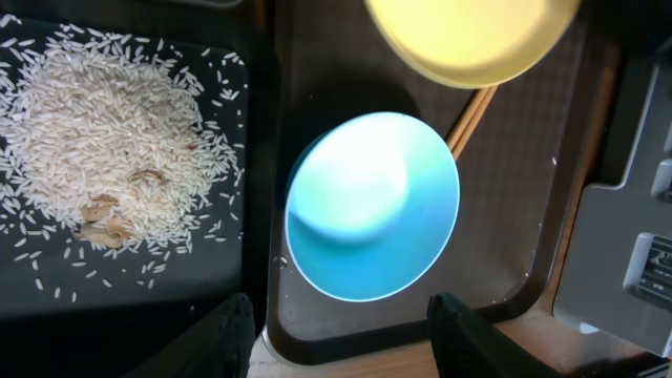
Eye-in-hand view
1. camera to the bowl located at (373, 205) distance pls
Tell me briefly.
About 25.5cm.
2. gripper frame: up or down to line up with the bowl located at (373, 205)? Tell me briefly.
Go down.
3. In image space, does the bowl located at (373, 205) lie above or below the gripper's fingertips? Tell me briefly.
In the photo, the bowl located at (373, 205) is above the gripper's fingertips.
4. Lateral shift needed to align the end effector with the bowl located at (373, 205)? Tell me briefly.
Roughly 2.6cm right.
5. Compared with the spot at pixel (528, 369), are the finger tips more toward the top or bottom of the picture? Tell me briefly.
The finger tips are closer to the top edge than the spot at pixel (528, 369).
